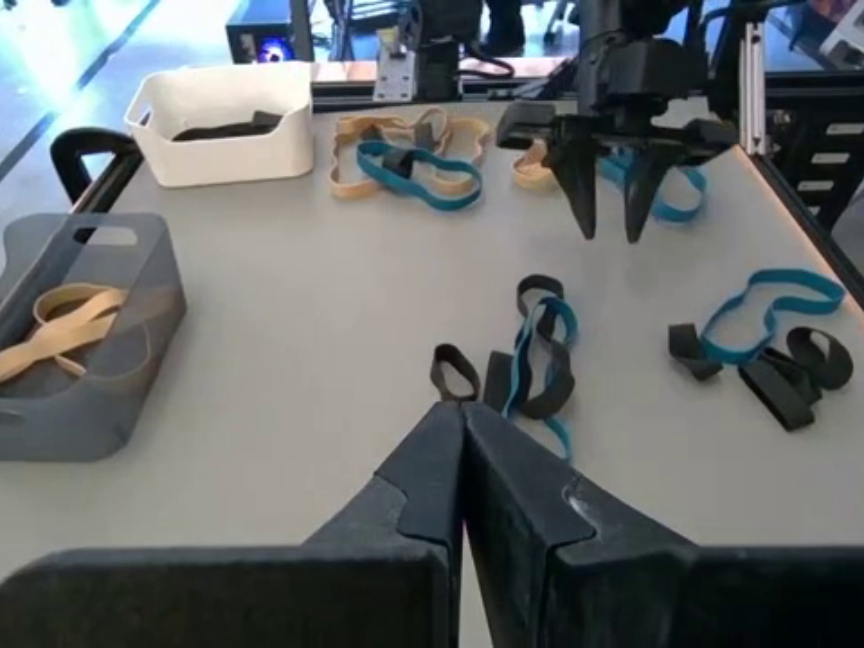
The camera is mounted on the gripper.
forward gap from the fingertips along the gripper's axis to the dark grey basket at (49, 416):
22.6 cm
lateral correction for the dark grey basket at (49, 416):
left
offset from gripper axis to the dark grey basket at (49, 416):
left 23.4 cm, down 12.0 cm
